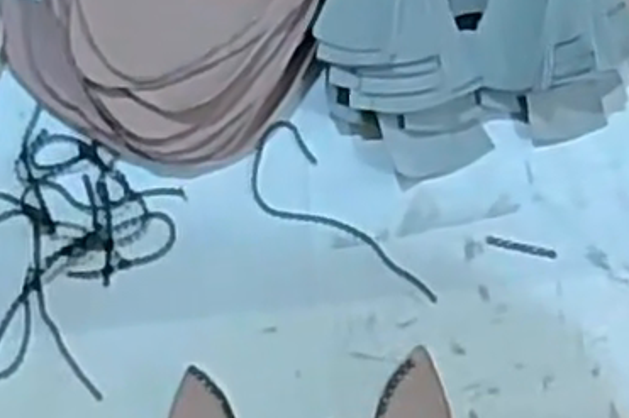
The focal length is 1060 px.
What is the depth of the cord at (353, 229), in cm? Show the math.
Edges: (279, 119), (433, 303)
Physical span: about 15.4 cm
Span in pixels = sqrt((433 - 279)^2 + (303 - 119)^2) = 240 px
Distance from the camera = focal length * physical span / span in pixels = 1060 * 15.4 / 240 = 68.0 cm
